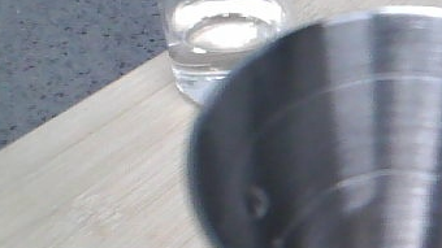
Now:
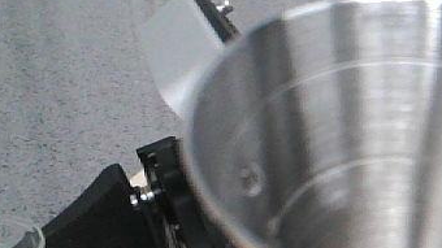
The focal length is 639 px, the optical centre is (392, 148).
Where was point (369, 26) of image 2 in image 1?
moved
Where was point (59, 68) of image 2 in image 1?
out of view
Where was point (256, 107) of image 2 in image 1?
moved
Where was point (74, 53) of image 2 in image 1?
out of view
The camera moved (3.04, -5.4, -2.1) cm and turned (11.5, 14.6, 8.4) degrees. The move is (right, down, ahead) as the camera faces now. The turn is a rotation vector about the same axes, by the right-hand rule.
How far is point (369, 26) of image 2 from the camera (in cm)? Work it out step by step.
Same point in image 1: it moved, so can't triangulate
Depth ~ 9.4 cm
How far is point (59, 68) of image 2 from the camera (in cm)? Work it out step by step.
Same point in image 1: out of view, so can't triangulate
Depth ~ 51.6 cm
